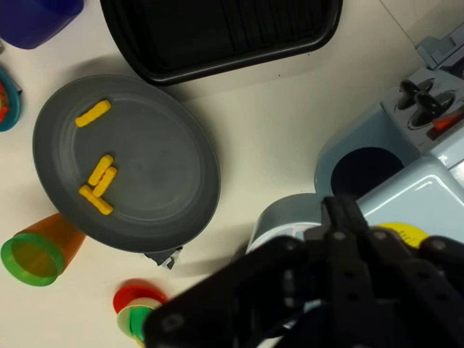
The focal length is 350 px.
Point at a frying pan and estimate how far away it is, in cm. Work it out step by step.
Pixel: (142, 159)
Edge pixels: (47, 101), (206, 225)
Size in the image = sqrt((206 - 47)^2 + (225 - 101)^2) = 202 px
Actual size ≈ 25.1 cm
Distance = focal length * actual size / size in the image = 350 * 25.1 / 202 = 43.5 cm
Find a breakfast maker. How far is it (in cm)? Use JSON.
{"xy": [449, 198], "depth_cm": 24.0}
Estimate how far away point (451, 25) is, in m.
0.38
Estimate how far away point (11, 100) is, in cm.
47.0
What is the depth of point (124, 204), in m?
0.52
